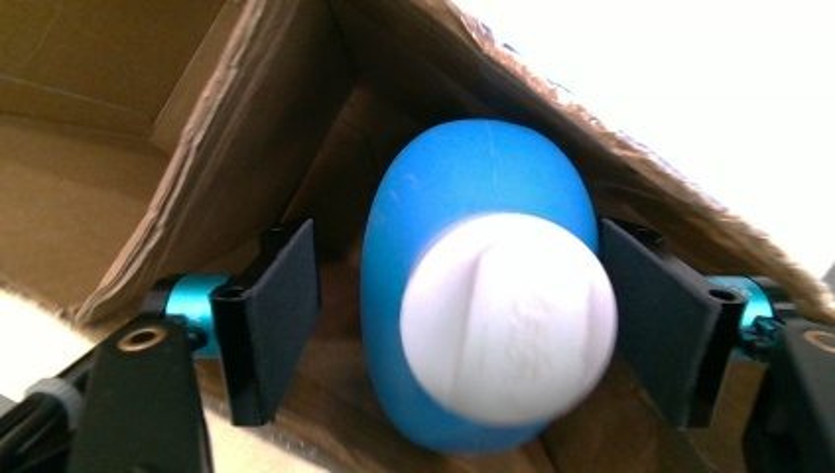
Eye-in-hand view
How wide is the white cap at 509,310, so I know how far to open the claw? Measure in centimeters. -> 3.0
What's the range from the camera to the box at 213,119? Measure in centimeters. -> 8.7
